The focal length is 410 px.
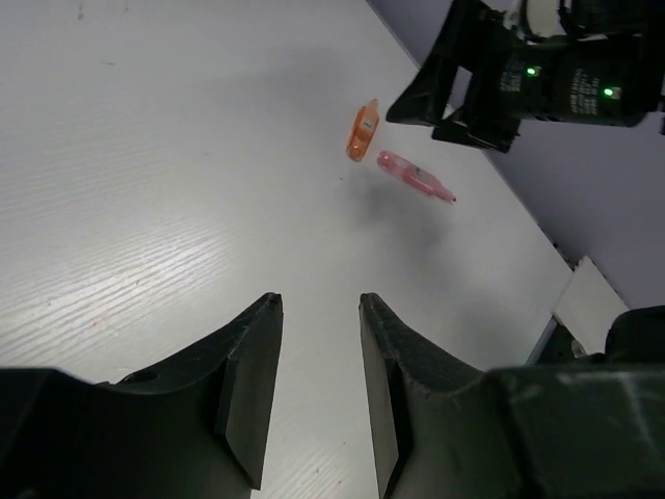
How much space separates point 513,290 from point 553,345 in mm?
79

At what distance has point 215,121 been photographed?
0.37 metres

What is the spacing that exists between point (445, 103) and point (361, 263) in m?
0.16

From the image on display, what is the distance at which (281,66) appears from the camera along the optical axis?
1.487ft

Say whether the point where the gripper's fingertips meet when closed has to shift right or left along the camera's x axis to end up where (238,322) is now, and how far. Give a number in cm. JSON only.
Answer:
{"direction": "left", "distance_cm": 2.1}

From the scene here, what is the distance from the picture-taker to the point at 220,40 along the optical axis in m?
0.42

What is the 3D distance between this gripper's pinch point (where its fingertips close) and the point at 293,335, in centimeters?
17.3

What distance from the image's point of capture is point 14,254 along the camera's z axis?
0.24 meters

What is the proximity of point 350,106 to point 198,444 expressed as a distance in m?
0.48

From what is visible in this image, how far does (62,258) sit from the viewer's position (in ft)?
0.82

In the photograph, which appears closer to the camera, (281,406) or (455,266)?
(281,406)

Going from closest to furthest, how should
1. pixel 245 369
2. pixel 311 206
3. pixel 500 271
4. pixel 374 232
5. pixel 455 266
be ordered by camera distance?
1. pixel 245 369
2. pixel 311 206
3. pixel 374 232
4. pixel 455 266
5. pixel 500 271

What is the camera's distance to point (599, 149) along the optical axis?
585 millimetres

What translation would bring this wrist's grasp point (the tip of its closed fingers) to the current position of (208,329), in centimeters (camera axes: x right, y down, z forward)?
(-8.2, 3.5, 13.2)

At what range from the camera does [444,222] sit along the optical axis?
0.48 m

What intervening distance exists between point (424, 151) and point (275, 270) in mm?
301

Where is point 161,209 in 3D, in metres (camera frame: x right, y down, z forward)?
(-0.129, -0.034, 0.302)

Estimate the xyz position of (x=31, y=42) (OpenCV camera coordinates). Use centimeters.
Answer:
(-23.0, -16.1, 30.5)

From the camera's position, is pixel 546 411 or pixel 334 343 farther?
pixel 334 343

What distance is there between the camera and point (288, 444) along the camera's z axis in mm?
275

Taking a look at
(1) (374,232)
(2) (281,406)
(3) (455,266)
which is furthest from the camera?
(3) (455,266)

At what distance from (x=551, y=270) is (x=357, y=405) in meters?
0.40

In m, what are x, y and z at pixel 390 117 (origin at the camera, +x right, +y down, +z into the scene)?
(0.052, -0.131, 0.387)

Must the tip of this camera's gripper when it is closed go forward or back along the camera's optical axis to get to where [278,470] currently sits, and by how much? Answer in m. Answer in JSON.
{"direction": "forward", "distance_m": 0.115}

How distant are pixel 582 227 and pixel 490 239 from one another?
22.7cm

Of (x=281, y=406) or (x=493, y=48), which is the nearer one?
(x=281, y=406)

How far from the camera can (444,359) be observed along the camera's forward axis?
85 millimetres
